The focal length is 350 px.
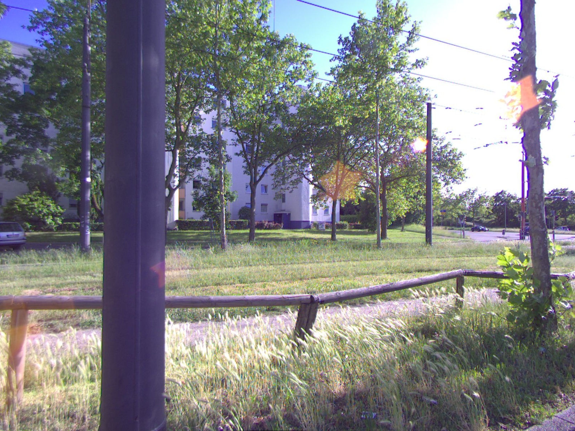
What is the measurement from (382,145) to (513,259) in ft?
110

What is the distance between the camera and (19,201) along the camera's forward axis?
31009mm

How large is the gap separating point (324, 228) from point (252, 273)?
37.7 meters

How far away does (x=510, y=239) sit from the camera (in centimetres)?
439

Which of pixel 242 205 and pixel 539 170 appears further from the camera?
pixel 242 205

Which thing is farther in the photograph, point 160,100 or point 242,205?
point 242,205

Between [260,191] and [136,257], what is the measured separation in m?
42.2

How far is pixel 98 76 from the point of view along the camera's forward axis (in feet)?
5.83

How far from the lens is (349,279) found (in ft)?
27.0

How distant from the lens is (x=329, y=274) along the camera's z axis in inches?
350

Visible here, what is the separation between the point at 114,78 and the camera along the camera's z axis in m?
1.77

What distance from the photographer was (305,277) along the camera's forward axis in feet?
27.4

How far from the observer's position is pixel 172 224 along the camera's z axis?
40.3 m

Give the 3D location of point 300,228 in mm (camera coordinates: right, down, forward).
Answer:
(1610, 1544, 43399)

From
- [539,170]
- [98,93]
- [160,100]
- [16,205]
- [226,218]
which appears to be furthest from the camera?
[226,218]

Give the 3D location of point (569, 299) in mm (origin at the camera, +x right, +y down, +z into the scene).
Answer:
(4074, 1168, 5258)

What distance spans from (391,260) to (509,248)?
708 centimetres

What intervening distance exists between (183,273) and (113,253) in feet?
19.5

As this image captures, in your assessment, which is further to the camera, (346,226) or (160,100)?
(346,226)

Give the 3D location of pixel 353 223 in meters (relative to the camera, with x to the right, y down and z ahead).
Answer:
(10.60, 1.20, 57.31)

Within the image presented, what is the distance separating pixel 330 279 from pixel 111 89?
22.8 ft

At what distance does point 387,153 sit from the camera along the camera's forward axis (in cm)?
3200

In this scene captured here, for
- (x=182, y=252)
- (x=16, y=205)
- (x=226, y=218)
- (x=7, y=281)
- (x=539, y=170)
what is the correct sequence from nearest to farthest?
(x=539, y=170), (x=7, y=281), (x=182, y=252), (x=16, y=205), (x=226, y=218)
